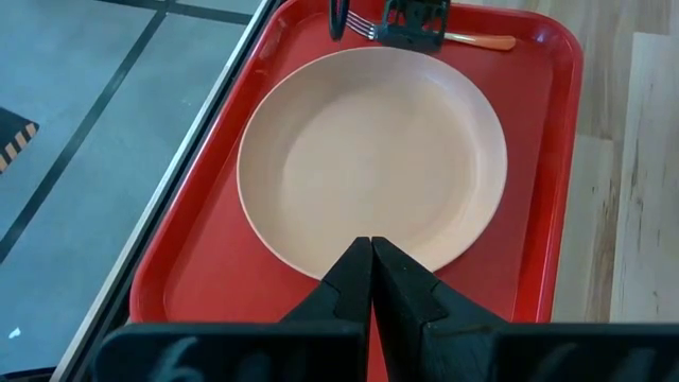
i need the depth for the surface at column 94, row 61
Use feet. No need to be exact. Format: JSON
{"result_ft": 6}
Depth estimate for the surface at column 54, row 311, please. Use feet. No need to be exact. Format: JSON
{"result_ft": 4}
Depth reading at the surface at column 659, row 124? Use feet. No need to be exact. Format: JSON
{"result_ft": 1}
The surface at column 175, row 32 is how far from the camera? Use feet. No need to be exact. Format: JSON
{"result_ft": 6}
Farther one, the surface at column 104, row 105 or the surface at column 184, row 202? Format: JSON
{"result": "surface at column 104, row 105"}
